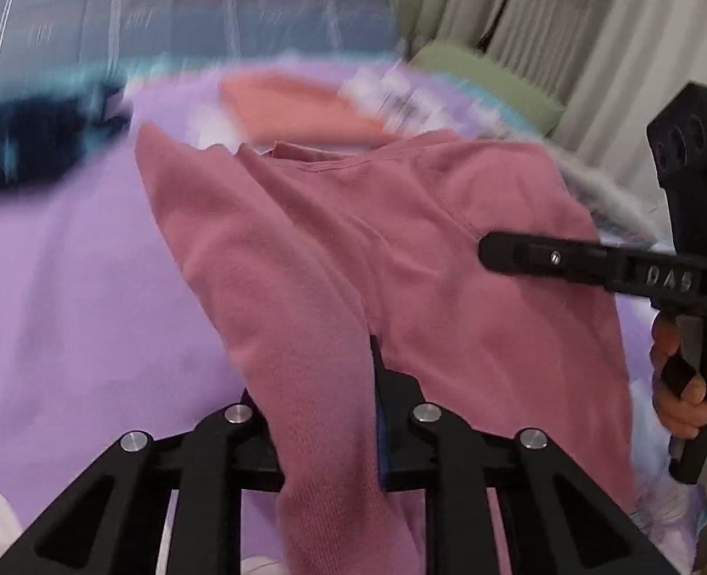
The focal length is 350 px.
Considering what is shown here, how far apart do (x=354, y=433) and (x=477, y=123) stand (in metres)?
0.728

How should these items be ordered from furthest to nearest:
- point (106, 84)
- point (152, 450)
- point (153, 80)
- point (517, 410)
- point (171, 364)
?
point (153, 80) → point (106, 84) → point (171, 364) → point (517, 410) → point (152, 450)

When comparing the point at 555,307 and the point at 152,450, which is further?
the point at 555,307

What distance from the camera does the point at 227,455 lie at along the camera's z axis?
6.3 centimetres

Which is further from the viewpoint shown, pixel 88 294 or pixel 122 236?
pixel 122 236

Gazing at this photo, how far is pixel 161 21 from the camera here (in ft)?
1.824

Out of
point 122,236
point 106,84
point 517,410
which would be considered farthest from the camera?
point 106,84

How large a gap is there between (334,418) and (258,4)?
104.0cm

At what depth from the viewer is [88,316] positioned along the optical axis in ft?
0.519

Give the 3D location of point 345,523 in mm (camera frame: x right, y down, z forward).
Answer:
(-1, 53, 65)

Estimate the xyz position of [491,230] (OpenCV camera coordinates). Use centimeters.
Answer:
(6.9, -2.7, 16.4)

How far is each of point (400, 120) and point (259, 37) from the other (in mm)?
522

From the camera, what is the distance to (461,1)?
3.182ft

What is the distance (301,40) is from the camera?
792mm

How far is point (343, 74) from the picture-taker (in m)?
0.596

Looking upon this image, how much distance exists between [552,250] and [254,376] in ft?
0.420

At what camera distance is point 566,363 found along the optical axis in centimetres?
14.3

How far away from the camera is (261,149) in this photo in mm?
291

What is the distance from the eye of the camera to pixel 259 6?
0.702 meters

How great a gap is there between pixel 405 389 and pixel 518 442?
1.36 inches

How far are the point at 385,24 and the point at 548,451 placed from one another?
4.045 ft

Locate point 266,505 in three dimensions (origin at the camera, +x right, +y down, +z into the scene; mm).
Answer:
(-37, 98, 131)

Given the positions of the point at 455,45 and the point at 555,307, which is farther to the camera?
the point at 455,45
